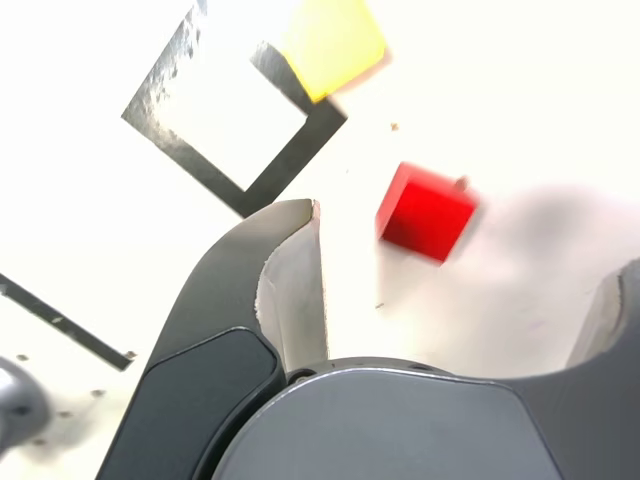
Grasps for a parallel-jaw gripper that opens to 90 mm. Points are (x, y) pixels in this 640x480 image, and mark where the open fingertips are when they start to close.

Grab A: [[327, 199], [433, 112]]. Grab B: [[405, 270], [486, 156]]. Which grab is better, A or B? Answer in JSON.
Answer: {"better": "B", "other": "slips"}

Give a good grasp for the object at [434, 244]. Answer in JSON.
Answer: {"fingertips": [[383, 247], [464, 164]]}

